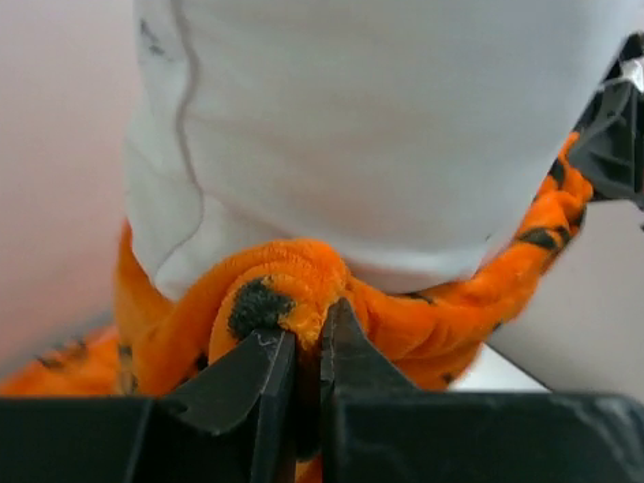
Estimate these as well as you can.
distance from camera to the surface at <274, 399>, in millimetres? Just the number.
82
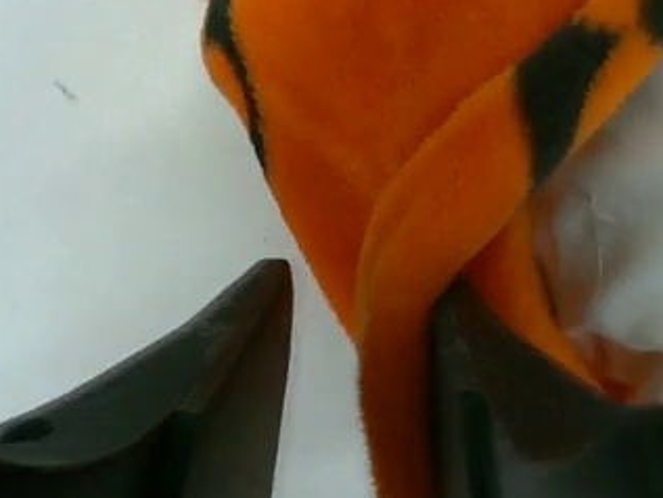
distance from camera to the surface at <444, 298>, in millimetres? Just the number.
122
